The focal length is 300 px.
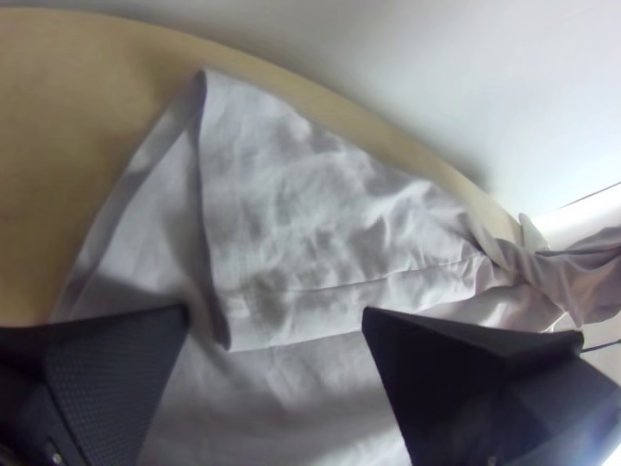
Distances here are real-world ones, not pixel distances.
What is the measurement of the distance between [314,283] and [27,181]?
0.487 ft

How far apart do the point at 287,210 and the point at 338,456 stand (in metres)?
0.141

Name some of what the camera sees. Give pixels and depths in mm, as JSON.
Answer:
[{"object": "t-shirt", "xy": [287, 198], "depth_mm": 160}]

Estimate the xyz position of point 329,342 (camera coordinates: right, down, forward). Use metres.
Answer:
(0.011, 0.058, 0.152)

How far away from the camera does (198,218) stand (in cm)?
12.6

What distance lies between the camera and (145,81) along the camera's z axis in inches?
5.00

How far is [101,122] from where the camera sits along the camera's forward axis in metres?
0.108

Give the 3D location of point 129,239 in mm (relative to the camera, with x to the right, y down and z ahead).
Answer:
(-73, 2, 105)

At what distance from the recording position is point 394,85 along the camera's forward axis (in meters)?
0.361

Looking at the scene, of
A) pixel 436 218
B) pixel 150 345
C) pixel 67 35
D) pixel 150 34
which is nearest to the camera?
pixel 150 345

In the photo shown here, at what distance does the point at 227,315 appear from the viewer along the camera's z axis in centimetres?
12.1

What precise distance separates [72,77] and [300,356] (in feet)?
0.619

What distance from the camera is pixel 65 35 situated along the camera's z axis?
0.100 meters

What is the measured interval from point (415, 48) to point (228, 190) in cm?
30.8

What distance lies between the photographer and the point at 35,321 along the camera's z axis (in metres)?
0.072

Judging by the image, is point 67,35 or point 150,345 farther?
point 67,35

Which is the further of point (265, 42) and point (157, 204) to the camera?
point (265, 42)

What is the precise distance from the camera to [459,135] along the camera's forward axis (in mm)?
467
